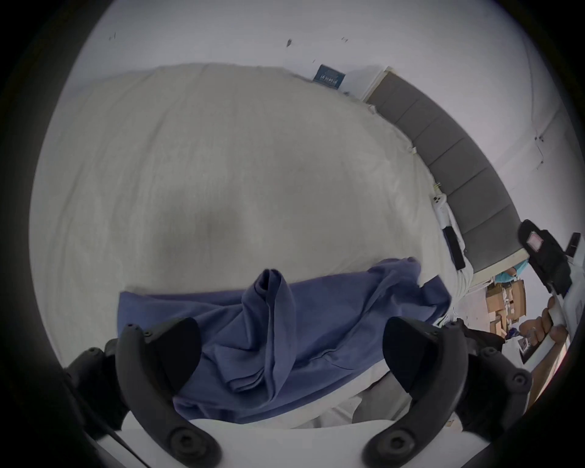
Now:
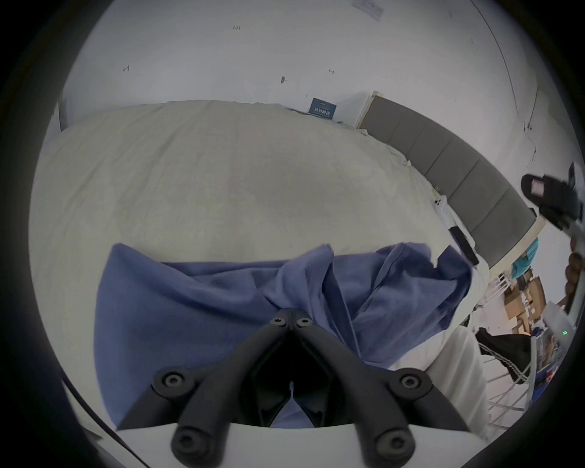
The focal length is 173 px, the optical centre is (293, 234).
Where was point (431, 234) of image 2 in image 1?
[425, 240]
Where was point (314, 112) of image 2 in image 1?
[320, 79]
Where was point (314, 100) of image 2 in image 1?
[322, 67]
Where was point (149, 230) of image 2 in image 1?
[151, 255]
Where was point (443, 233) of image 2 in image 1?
[437, 237]
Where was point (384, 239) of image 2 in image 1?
[379, 249]
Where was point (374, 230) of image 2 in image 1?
[371, 238]
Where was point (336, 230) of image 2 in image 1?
[335, 242]
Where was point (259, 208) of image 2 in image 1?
[261, 220]
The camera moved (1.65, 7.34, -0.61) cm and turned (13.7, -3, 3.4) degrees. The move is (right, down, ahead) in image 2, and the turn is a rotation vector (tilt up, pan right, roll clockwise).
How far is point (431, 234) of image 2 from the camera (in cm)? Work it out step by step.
In image 1: (425, 240)
Lens distortion: too large to triangulate
Estimated depth ≈ 35.5 cm
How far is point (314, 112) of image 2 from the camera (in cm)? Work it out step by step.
In image 1: (320, 79)
Lens distortion: too large to triangulate
Estimated depth ≈ 94.8 cm
